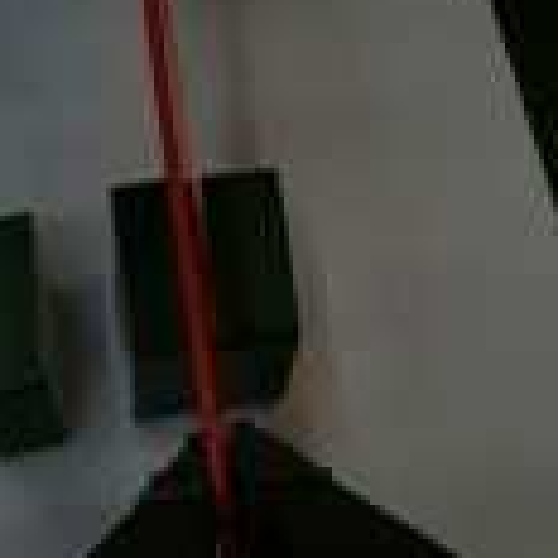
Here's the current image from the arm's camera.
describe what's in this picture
A dim view of dark green blocks on a pale surface, with a thin red rod running down the frame and a dark gripper at the bottom edge.
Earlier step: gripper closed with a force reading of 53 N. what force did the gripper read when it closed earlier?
53 N
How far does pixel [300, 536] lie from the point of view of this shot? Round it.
0.10m
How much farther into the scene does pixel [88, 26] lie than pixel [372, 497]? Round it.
0.05m
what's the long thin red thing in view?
It looks like a thin red rod or stick, but I can't tell exactly what it is.
